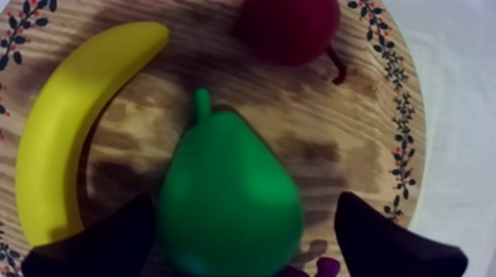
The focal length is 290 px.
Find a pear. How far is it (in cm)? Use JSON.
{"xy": [224, 177], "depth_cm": 10.6}
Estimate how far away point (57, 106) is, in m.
0.093
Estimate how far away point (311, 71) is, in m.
0.159
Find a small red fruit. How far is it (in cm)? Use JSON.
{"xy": [288, 30], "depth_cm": 11.7}
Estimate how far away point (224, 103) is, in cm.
14.7
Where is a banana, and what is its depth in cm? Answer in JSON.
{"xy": [66, 125], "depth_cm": 9.6}
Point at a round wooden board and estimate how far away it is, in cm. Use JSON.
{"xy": [325, 140], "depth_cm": 16.7}
